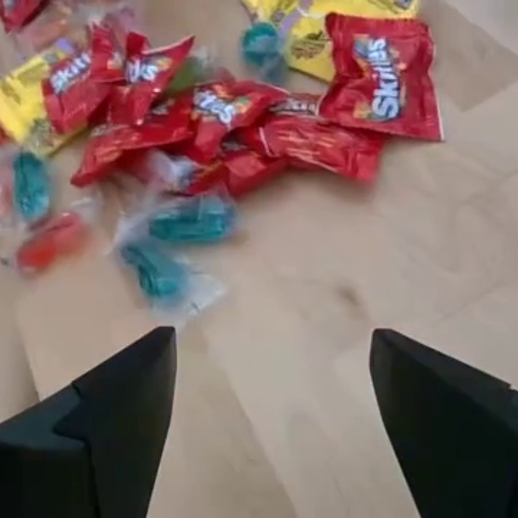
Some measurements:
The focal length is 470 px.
### if the hand moves 90 mm straight ahead, does it still fall short of the teal sweet at (30, 171)
yep

### Would the yellow packet at (295, 28) remain out ahead of the end effector after it moves 100 mm forward?
yep

### I want to know the distance between the gripper fingertips and the red packet at (379, 100).
~200 mm

### how much do we shift the wrist sideways to center the fingers on the yellow packet at (295, 28)
right 32 mm

### To line the tool tip up with the yellow packet at (295, 28), do you move up or down in the image?
up

### Does reaching the teal sweet at (30, 171) mean moving the hand left or right?
left

